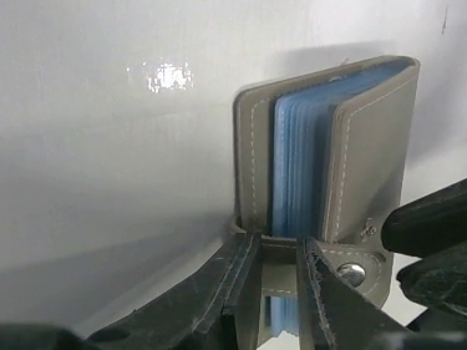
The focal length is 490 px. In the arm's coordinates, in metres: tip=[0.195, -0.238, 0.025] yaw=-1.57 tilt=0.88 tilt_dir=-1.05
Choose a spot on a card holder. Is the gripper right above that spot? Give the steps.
Card holder: at (374, 158)
Spot straight below the gripper: (271, 236)
Gap right in the picture ≈ 0.040 m
Gap up in the picture ≈ 0.015 m
Picture right, in the arm's axes = (cos(yaw), sin(yaw)) = (cos(-1.57), sin(-1.57)) = (0.001, -1.000)
Picture up, in the arm's axes = (-sin(yaw), cos(yaw)) = (1.000, 0.001)
Move = gap right * picture right + gap up * picture up = 0.040 * (0.001, -1.000) + 0.015 * (1.000, 0.001) = (0.015, -0.040) m
New position = tip + move = (0.195, -0.238) + (0.015, -0.040) = (0.210, -0.278) m
Distance to move = sqrt(0.015^2 + (-0.040)^2) = 0.043 m
Lined up (within 0.02 m)? 0.043 >= 0.02, so no
